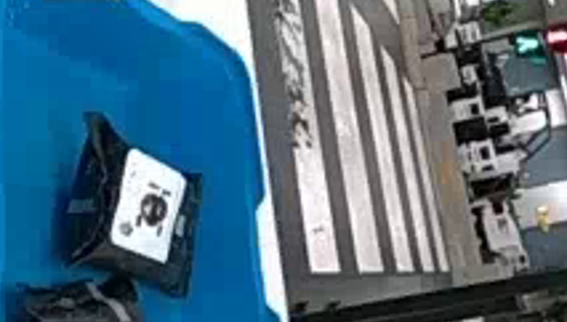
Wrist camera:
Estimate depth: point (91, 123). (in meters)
The camera is 0.344 meters from point (91, 123).

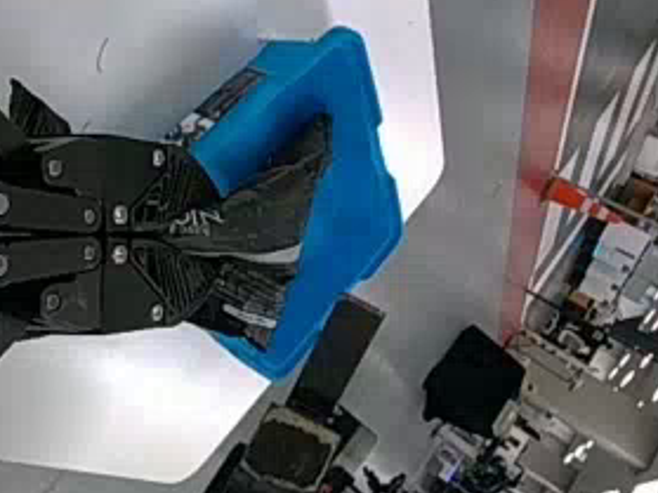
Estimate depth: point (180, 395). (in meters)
The camera is 0.579 meters from point (180, 395).

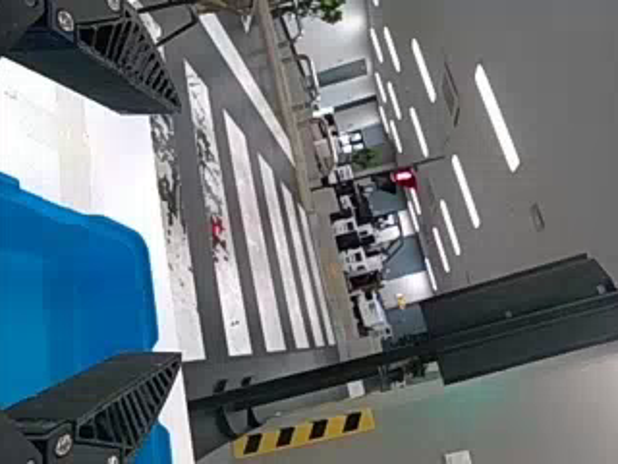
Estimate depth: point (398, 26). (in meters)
The camera is 7.260 meters from point (398, 26).

